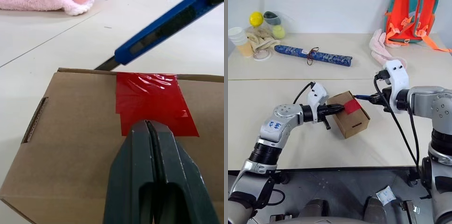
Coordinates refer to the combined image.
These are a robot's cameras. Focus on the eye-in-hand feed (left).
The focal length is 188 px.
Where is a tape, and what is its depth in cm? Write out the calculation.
Position in the image: (151, 102)
Edge pixels: (116, 104), (186, 104)
Apparent span = 186 - 116 = 70 px
Real span ≈ 4.5 cm
Depth = focal length · real span / apparent span = 188 · 4.5 / 70 = 12.1 cm
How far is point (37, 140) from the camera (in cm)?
9.5
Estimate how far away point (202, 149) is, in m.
0.10
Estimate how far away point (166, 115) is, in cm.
11.3
